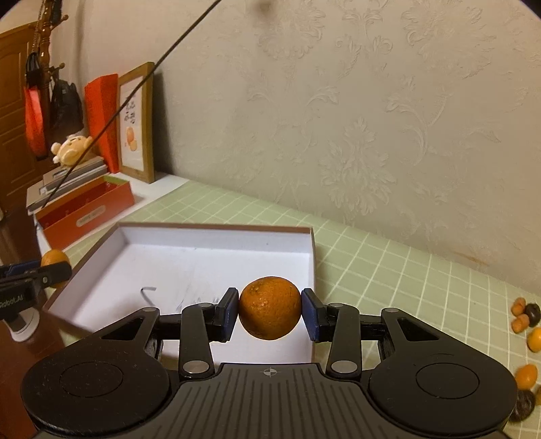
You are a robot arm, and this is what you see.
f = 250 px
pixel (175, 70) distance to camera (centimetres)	51.4
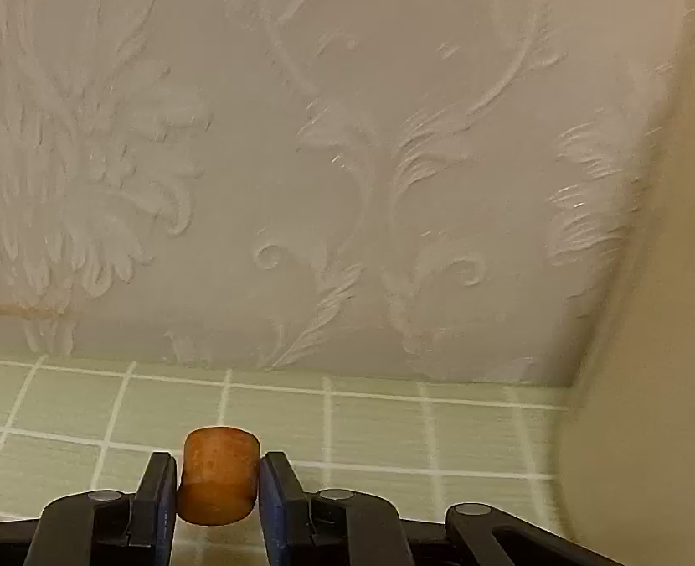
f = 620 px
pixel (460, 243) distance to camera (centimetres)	23.6
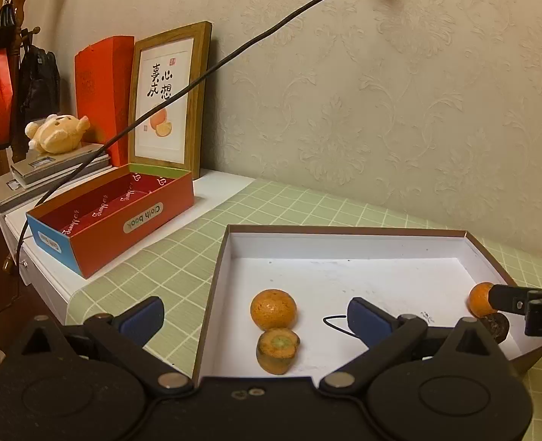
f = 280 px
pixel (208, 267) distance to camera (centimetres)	31.8
